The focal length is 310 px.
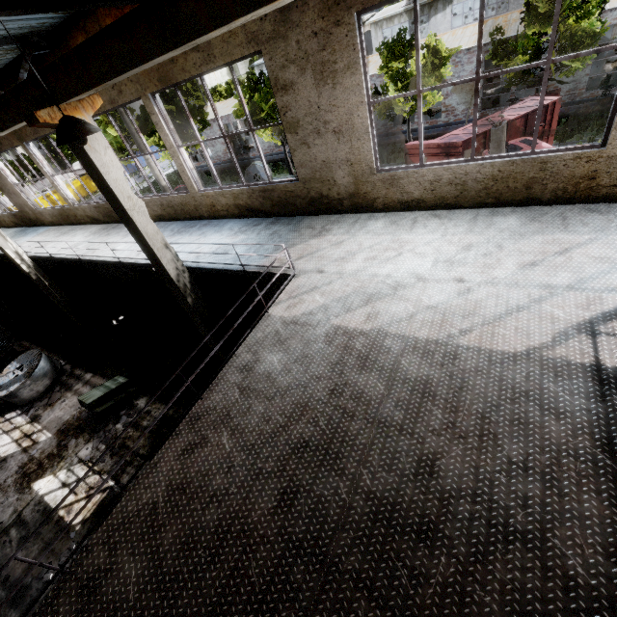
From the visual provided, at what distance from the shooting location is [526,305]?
4156mm

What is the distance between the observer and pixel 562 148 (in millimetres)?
5129

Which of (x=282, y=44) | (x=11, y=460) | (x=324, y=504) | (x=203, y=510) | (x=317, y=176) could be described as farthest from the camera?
(x=11, y=460)

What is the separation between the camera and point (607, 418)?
292cm

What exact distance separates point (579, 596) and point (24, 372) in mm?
16193

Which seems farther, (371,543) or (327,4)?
(327,4)

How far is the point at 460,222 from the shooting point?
6.09 meters

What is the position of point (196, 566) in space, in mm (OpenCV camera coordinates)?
(-1064, 2444, 2924)

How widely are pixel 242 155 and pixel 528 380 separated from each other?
36.2m

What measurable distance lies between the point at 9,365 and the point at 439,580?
1680 centimetres

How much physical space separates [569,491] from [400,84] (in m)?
21.5

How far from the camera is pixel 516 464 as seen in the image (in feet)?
9.33

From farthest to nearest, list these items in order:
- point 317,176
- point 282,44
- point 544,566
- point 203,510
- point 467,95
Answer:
point 467,95 → point 317,176 → point 282,44 → point 203,510 → point 544,566

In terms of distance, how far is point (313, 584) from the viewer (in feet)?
8.51

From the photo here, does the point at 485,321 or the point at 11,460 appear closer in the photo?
the point at 485,321

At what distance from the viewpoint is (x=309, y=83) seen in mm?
6102

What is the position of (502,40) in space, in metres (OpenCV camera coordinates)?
(9.68, -13.33, 15.38)

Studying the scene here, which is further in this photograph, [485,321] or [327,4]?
[327,4]

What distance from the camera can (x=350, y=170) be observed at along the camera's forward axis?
693cm

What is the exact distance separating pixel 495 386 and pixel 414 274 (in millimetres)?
2354

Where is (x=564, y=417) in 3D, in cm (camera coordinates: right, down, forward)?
(251, 107, 302)

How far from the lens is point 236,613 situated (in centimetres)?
259

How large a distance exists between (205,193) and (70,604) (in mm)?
9140
